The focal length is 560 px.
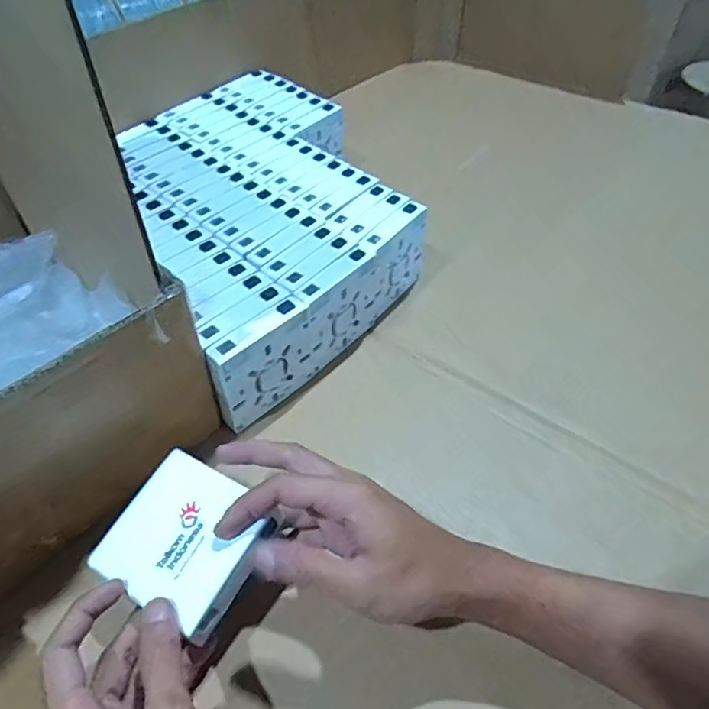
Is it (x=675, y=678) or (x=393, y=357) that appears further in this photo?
(x=393, y=357)

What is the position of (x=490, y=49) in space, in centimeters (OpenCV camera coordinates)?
(23.8, -53.5, 98.3)

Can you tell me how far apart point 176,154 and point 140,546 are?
41.1cm

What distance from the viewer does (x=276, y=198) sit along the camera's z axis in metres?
0.538

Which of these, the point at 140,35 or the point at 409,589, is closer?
the point at 409,589

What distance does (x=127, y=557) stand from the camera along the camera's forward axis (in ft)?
1.107

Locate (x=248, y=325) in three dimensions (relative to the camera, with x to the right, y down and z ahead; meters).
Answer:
(-0.080, -0.022, 0.424)

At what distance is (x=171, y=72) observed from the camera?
687mm

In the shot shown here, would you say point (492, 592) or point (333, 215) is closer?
point (492, 592)

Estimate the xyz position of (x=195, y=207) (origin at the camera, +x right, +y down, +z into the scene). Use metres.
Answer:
(-0.149, -0.138, 0.525)

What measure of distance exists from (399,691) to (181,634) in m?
0.136

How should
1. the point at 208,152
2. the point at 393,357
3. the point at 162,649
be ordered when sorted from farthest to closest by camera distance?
the point at 208,152 → the point at 393,357 → the point at 162,649

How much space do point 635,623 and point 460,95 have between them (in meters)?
0.845

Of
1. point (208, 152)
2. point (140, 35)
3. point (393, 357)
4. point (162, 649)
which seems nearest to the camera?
point (162, 649)

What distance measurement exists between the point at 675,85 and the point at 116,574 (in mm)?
2259

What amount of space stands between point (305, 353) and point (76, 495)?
0.199 m

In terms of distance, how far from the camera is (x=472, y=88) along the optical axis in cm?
90.2

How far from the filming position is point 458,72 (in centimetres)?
89.9

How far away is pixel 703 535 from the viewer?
0.397 meters

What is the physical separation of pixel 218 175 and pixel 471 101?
0.539 m

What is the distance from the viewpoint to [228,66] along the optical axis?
0.719 m

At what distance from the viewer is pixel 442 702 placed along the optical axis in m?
0.332

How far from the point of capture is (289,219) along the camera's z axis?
1.695ft
